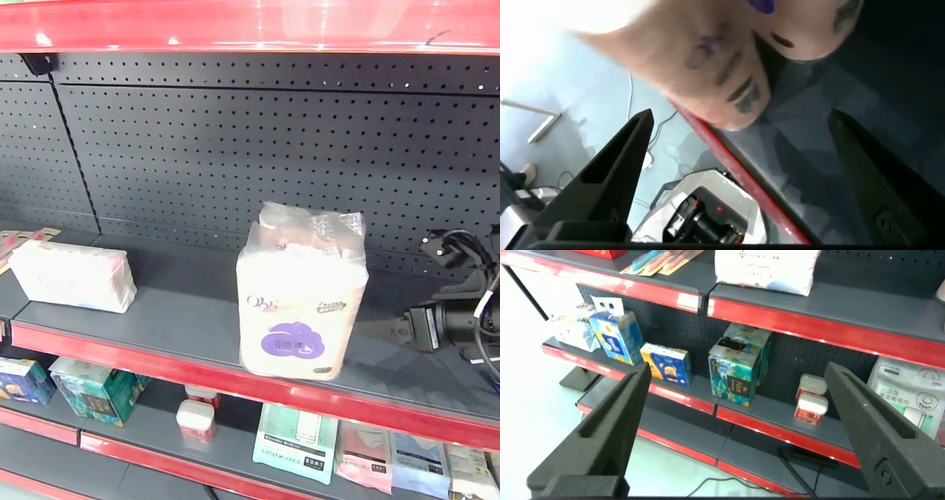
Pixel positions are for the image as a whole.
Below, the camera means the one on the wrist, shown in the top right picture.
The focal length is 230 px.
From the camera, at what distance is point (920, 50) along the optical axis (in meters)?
0.19

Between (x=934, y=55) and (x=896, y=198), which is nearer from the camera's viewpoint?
(x=896, y=198)

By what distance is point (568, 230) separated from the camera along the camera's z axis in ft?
0.21

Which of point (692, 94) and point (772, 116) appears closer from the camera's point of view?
point (692, 94)

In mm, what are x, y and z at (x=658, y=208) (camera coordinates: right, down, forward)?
(-271, 381, 1051)

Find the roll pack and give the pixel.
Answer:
(707,48)

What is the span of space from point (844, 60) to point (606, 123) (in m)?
1.56

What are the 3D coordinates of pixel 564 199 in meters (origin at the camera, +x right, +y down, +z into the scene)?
(-0.049, 0.024, 0.075)

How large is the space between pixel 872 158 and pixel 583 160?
5.886 ft

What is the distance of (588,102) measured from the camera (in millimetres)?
1607

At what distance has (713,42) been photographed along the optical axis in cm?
10.5

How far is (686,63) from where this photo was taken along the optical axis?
10.6cm

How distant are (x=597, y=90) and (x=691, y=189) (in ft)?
3.40

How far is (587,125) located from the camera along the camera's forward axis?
1.59 m

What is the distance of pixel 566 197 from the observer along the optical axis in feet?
0.25

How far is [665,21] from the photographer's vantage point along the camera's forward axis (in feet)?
0.27

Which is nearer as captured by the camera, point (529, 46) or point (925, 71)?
point (925, 71)

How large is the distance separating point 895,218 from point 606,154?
0.351ft
